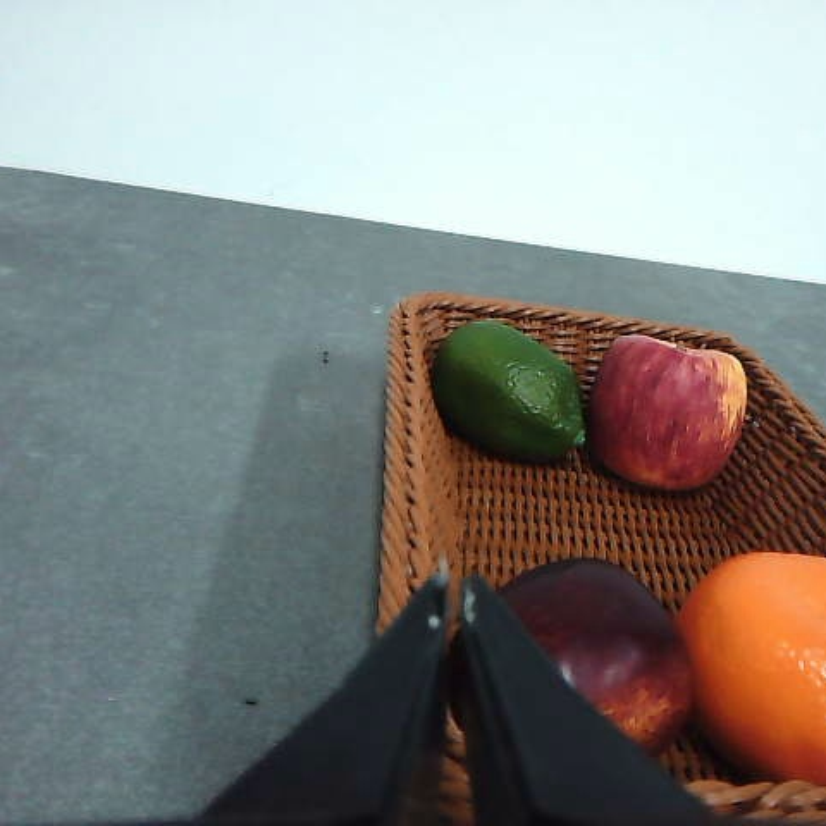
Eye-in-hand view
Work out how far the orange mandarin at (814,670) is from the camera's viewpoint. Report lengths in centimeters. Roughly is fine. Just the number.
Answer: 21
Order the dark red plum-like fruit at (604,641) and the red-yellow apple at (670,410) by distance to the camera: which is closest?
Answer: dark red plum-like fruit
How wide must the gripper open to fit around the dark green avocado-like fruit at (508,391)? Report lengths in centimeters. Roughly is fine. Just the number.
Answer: 6
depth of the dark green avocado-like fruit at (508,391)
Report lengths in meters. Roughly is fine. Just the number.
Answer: 0.36
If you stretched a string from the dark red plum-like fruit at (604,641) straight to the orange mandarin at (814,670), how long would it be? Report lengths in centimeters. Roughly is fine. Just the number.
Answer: 6
